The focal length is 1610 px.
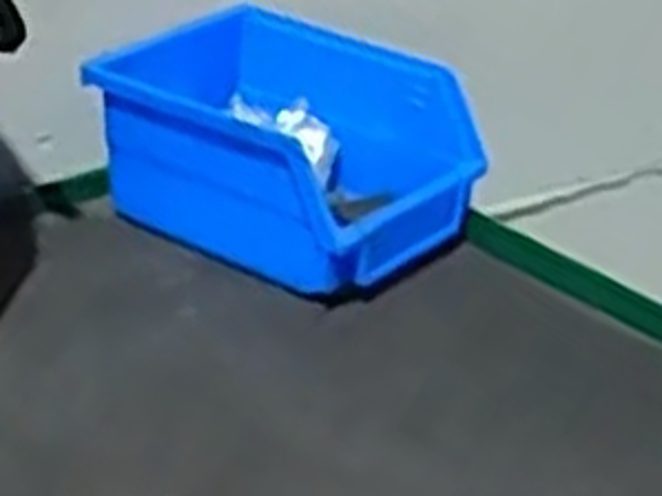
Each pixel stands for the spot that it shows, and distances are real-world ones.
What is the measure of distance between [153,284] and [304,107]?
0.113m

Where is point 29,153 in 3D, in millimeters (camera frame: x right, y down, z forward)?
(-134, -42, 709)

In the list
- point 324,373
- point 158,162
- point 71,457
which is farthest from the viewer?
point 158,162

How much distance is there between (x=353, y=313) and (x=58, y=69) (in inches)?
6.75

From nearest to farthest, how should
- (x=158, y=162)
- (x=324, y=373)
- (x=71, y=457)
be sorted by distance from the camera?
1. (x=71, y=457)
2. (x=324, y=373)
3. (x=158, y=162)

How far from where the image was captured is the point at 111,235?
691 millimetres

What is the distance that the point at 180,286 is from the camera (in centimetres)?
65.6

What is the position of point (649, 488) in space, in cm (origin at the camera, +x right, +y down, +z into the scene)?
(10.5, 7.9, 53.8)

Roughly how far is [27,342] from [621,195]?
443mm

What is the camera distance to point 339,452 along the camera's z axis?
0.546 m

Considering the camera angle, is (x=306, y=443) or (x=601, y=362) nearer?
(x=306, y=443)

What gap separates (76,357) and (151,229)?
4.44 inches

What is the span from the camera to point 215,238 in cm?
66.4

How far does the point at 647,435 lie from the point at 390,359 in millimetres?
98

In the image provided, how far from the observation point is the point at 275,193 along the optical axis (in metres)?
0.628

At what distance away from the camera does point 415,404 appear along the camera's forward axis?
57.8 cm

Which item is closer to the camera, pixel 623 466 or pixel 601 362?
pixel 623 466

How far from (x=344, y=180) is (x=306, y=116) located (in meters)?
0.034

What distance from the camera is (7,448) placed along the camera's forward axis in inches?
21.23

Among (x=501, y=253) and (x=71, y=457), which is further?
(x=501, y=253)

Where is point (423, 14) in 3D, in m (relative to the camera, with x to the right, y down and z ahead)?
(0.046, -0.117, 0.815)

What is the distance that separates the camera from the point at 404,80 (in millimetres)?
686

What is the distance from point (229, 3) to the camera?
72.9 centimetres
